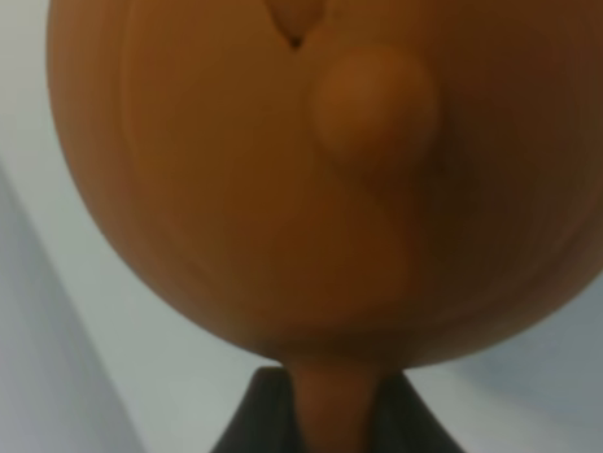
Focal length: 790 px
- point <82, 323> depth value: 37.6cm
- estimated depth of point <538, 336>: 19.7cm
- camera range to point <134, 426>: 37.9cm
